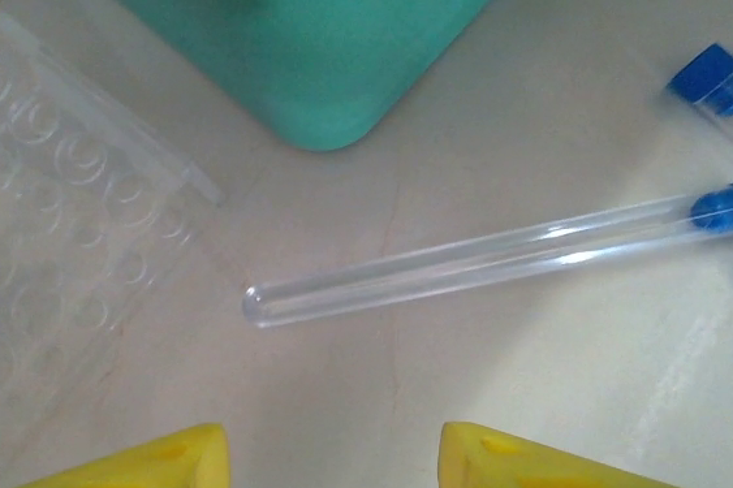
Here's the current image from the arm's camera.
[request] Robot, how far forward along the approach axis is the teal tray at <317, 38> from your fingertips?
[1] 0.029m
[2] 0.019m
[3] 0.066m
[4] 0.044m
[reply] 4
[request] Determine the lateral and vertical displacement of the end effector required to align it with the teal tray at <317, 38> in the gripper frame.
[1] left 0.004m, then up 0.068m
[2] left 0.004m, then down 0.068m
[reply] 1
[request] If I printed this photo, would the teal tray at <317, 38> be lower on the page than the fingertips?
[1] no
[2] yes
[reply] 1
